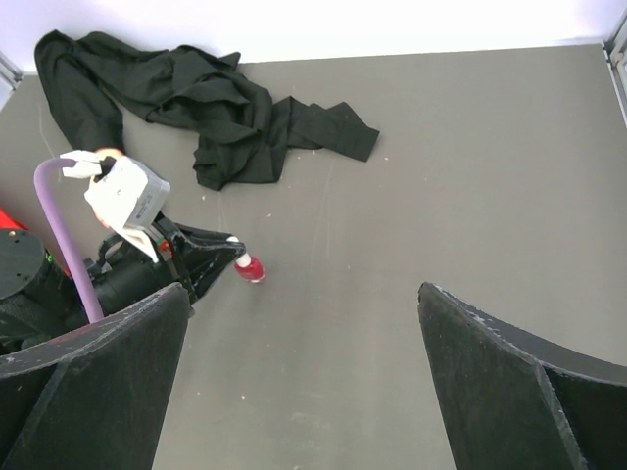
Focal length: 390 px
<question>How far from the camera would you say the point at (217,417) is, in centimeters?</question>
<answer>43.2 cm</answer>
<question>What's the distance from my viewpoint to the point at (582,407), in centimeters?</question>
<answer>6.3 cm</answer>
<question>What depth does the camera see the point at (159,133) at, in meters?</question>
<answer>0.665 m</answer>
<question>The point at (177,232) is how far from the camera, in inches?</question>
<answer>12.9 in</answer>
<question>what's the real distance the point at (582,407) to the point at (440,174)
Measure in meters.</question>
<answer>0.499 m</answer>
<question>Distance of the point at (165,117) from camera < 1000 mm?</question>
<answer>yes</answer>
